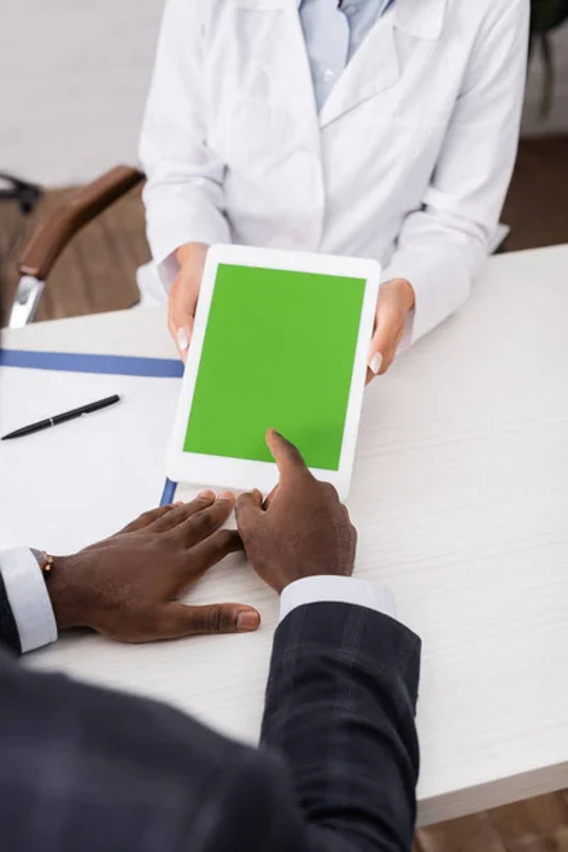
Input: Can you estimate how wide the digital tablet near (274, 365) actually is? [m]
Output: 0.17m
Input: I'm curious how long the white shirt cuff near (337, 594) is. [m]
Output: 0.09m
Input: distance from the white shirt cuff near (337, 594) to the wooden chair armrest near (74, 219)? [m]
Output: 0.73m
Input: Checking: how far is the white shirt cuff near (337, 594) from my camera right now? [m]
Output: 1.25m
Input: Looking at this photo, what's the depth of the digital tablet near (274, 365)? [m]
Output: 1.43m
